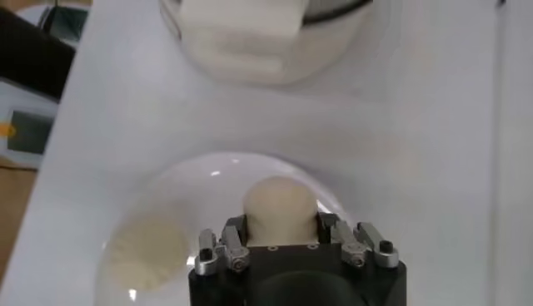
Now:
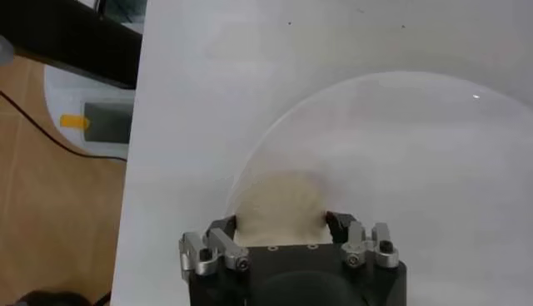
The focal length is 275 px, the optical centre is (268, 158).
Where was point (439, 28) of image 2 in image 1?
[290, 117]
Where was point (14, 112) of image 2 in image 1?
out of view
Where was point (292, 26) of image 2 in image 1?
[186, 100]
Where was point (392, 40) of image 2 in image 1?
[257, 120]
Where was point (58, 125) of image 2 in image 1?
out of view
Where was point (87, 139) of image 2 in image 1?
[9, 147]
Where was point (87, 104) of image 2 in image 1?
[15, 112]
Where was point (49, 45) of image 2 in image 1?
out of view
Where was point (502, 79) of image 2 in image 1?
[326, 158]
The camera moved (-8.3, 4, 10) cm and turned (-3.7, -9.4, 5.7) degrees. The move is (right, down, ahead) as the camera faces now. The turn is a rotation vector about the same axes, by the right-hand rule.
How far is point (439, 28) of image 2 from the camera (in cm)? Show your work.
Match in image 1: (290, 117)
Lens distortion: small
Without the rotation = (290, 117) rotated by (3.7, 9.4, -5.7) degrees = (332, 93)
Parallax in x = 332 − 439 = -107 px
Pixels from centre = 332 − 268 = 64 px
Depth = (focal length × move right − pixels from centre × move ahead) / parallax = (275 × (-8.3) − 64 × 10) / (-107) = (-2282.5 − 640) / (-107) = -2922.5 / (-107) = 27.3 cm
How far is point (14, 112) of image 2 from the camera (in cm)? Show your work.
Match in image 1: out of view, so can't triangulate
Depth ≈ 111.1 cm
